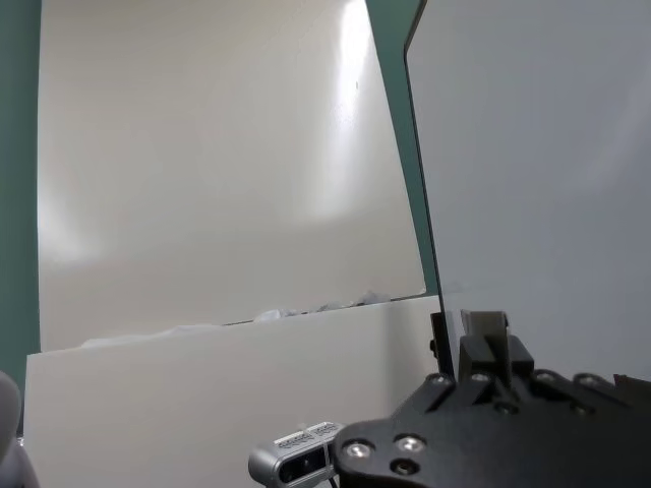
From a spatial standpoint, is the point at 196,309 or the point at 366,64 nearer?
the point at 196,309

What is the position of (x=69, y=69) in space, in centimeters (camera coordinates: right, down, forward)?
(-64.8, -44.8, 152.2)

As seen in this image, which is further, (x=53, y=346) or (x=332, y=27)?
(x=332, y=27)

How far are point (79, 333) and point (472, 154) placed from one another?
3.246ft

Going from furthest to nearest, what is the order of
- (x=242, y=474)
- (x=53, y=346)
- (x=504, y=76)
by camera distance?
(x=53, y=346), (x=242, y=474), (x=504, y=76)

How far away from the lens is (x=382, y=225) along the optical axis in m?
1.357

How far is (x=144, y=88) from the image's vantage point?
1.496 m

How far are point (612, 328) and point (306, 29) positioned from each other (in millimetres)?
1271

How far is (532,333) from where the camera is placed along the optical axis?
57.5 centimetres

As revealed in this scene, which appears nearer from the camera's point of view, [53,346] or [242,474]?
[242,474]

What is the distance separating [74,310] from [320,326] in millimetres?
575

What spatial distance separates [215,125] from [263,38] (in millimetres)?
259

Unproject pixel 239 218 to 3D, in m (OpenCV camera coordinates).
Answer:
(-0.213, -0.077, 1.383)

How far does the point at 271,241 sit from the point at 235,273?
0.106 meters

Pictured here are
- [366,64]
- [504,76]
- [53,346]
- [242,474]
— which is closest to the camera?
[504,76]

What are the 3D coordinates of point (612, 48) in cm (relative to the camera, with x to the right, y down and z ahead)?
(17.3, -12.7, 38.5)

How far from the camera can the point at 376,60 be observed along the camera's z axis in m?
1.484

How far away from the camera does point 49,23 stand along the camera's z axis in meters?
1.562

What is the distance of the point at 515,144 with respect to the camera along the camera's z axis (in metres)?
0.557

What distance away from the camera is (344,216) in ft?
4.494

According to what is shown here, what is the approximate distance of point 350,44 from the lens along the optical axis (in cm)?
150.0

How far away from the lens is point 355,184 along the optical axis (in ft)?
4.565

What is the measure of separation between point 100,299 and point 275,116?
1.876 ft
